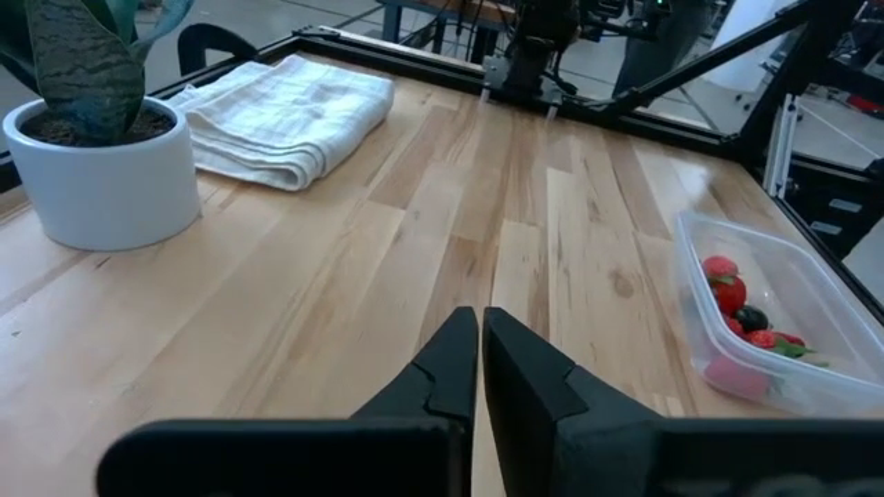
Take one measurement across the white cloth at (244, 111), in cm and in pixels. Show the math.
True size: about 19.3 cm
Opposite edges: (178, 94), (361, 141)
Size in pixels = sqrt((361 - 178)^2 + (141 - 94)^2) = 189 px
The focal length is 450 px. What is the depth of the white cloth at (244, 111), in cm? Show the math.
Depth = focal length * true size / size in pixels = 450 * 19.3 / 189 = 46.0 cm
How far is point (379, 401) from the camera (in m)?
0.062
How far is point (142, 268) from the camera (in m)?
0.292
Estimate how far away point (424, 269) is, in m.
0.348
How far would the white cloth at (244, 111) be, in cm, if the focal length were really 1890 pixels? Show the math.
Depth = focal length * true size / size in pixels = 1890 * 19.3 / 189 = 193.0 cm
